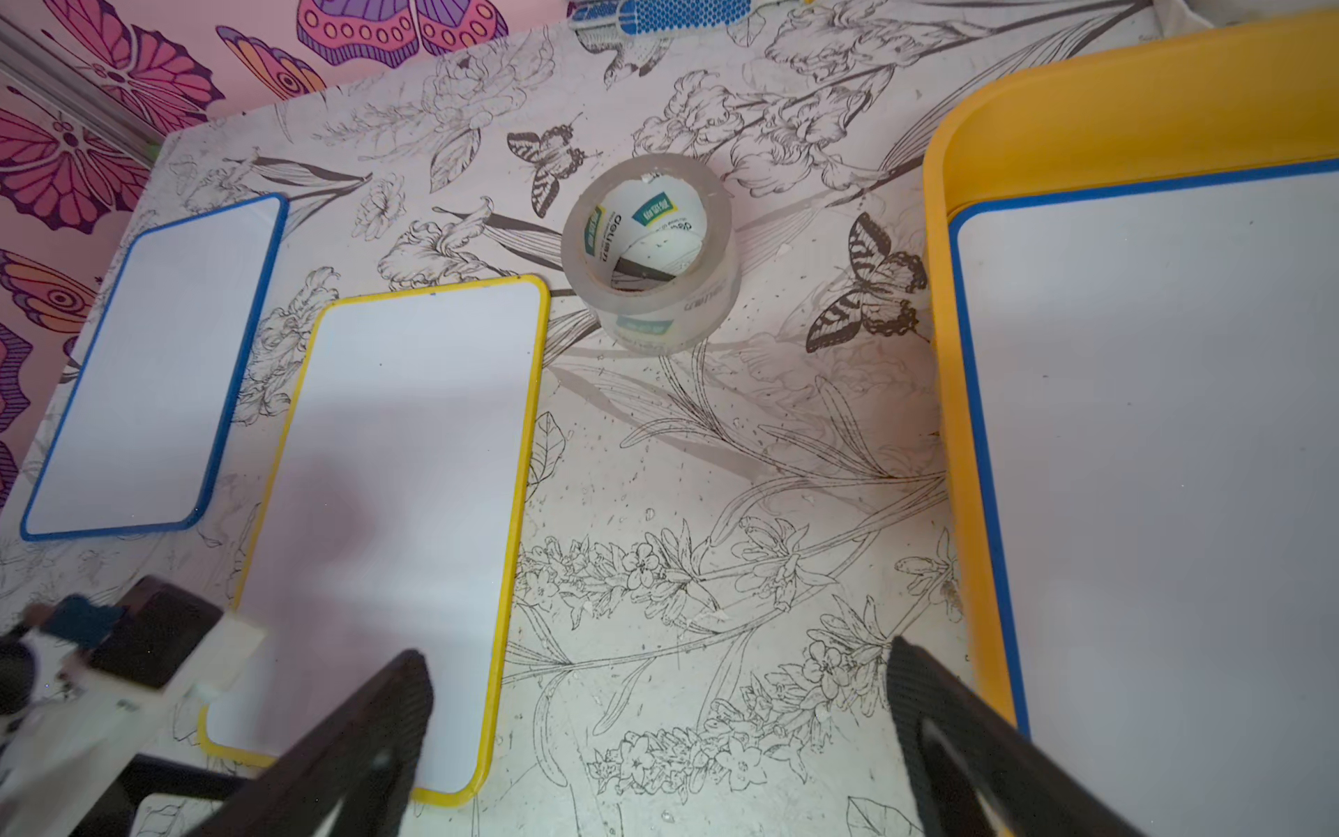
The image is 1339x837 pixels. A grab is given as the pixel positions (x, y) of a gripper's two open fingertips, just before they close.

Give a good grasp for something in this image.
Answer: [[558, 274], [635, 253]]

